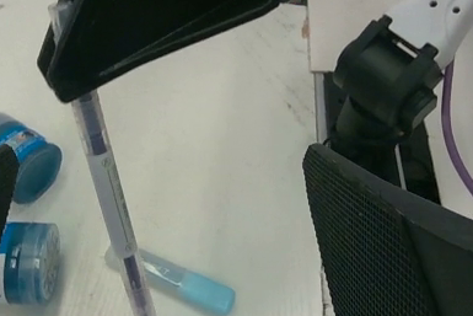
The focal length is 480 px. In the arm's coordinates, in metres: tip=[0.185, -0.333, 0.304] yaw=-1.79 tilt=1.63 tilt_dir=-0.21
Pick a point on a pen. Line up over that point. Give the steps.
Pen: pixel (87, 108)
Spot straight below the gripper: (155, 286)
Offset right in the picture ≈ -0.023 m
Offset up in the picture ≈ 0.027 m
Picture right, in the arm's axes = (cos(yaw), sin(yaw)) = (cos(-1.79), sin(-1.79)) = (-0.217, -0.976)
Picture up, in the arm's axes = (-sin(yaw), cos(yaw)) = (0.976, -0.217)
Move = offset right × picture right + offset up × picture up = -0.023 × (-0.217, -0.976) + 0.027 × (0.976, -0.217) = (0.031, 0.017) m
Goal = tip + move = (0.185, -0.333) + (0.031, 0.017) = (0.216, -0.316) m
Length of the move = √(0.031² + 0.017²) = 0.035 m
Lined up before moving (within 0.02 m)? 0.035 ≥ 0.02, so no
